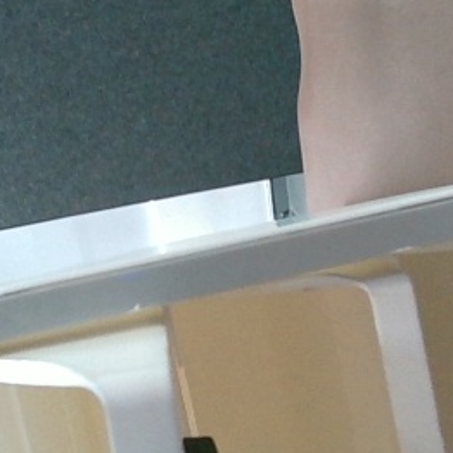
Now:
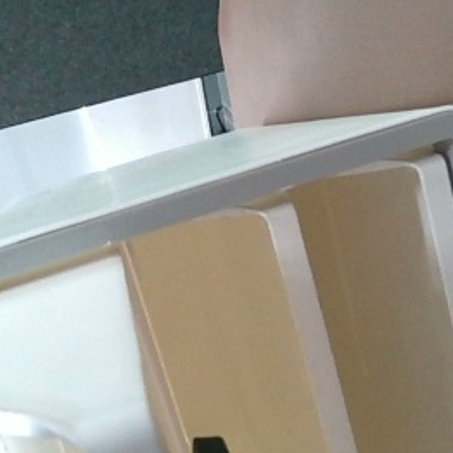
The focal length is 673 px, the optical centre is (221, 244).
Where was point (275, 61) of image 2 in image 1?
[363, 132]
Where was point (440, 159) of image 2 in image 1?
out of view
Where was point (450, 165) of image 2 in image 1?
out of view
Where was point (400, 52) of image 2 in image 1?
out of view
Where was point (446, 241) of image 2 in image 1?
out of view
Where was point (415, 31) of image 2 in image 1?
out of view
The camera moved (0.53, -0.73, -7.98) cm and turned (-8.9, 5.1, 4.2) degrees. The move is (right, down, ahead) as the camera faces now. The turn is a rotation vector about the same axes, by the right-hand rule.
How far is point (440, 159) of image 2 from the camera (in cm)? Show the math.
Match in image 1: out of view, so can't triangulate
Estimated depth ~ 27.0 cm
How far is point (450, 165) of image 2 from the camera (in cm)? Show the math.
Match in image 1: out of view, so can't triangulate
Estimated depth ~ 27.0 cm
